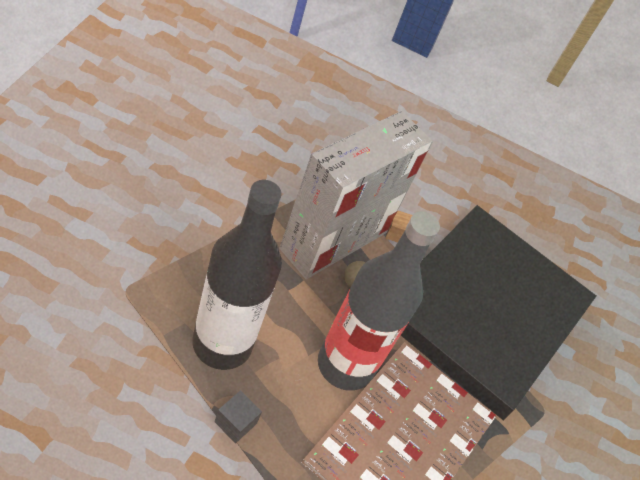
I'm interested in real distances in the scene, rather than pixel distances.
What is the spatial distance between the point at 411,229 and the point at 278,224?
374mm

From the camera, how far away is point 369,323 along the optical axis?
34.63 inches

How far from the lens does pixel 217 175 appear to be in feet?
3.81

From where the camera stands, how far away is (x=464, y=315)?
3.517ft

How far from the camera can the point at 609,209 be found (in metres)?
1.31

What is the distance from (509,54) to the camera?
2.71 m

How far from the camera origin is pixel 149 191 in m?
1.11

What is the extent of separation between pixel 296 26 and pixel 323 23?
161 mm

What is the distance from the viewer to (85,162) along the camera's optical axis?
1.12 meters

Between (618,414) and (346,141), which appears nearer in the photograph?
(346,141)

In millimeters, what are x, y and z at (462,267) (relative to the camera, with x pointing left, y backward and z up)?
(-198, -1119, -38)

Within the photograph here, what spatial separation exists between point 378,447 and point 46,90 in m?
0.70

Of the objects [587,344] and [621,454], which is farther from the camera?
[587,344]

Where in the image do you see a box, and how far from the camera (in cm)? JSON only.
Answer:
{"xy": [352, 192], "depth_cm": 96.1}

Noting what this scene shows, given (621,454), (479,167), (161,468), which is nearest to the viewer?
(161,468)

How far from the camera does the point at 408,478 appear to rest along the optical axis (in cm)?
94.3

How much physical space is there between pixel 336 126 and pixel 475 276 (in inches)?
13.30

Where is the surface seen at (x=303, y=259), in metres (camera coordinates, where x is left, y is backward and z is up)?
(0.022, -1.069, -0.026)
